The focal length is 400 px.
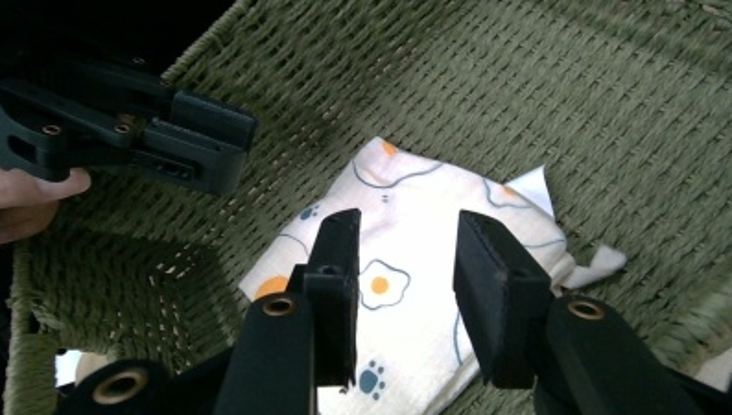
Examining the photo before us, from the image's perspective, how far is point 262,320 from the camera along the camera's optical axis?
2.57 inches

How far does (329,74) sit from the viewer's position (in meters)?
0.289

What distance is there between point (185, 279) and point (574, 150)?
29.4cm

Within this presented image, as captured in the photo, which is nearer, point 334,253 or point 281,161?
point 334,253

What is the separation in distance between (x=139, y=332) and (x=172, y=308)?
0.145ft

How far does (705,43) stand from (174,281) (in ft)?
1.263

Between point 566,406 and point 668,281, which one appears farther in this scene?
point 668,281

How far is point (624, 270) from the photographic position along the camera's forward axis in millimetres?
184

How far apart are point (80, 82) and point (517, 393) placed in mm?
248

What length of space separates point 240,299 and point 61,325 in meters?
0.105

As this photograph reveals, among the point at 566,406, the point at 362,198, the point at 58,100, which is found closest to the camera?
the point at 566,406

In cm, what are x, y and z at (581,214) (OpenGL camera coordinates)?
(11.1, -0.4, -20.5)

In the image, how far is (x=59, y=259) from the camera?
0.798 feet

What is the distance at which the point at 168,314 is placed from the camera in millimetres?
290

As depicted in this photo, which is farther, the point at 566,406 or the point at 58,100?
the point at 58,100

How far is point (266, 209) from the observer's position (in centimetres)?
31.5

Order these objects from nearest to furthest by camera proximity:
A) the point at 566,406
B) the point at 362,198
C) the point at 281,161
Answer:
the point at 566,406
the point at 362,198
the point at 281,161

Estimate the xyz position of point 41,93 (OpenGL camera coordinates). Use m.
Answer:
(-0.126, 0.044, -0.156)

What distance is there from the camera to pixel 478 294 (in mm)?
85

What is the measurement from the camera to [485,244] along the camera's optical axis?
0.275 feet

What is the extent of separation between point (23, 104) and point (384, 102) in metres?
0.219

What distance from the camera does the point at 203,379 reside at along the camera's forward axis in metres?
0.063

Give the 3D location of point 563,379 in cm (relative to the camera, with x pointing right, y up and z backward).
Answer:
(3.2, -2.8, -6.4)
